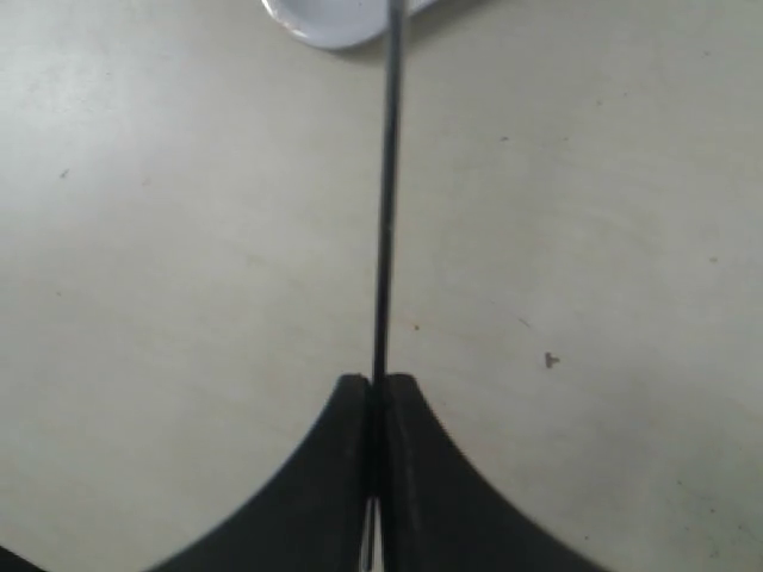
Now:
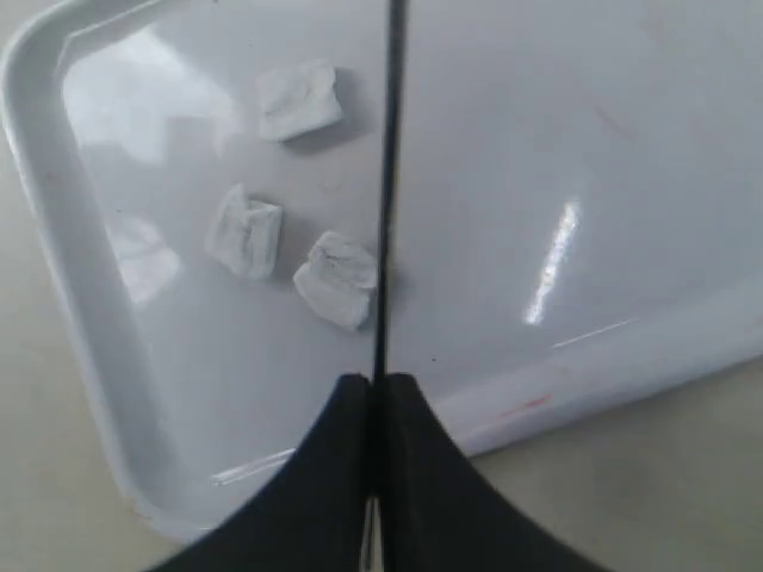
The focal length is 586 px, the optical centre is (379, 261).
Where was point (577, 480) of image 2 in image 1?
out of view
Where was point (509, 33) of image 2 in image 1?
out of view
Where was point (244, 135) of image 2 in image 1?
out of view
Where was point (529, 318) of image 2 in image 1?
out of view
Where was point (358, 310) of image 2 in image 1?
out of view
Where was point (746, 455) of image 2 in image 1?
out of view
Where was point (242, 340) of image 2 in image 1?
out of view
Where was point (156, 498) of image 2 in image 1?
[302, 23]
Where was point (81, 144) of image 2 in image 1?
out of view
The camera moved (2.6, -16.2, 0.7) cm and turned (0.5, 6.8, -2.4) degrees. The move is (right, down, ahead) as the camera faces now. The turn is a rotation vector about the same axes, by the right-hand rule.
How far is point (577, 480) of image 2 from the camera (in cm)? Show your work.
Same point in image 1: out of view, so can't triangulate
Depth by eye ≈ 18.0 cm
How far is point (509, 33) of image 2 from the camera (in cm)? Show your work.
Same point in image 1: out of view, so can't triangulate
Depth by eye ≈ 18.8 cm
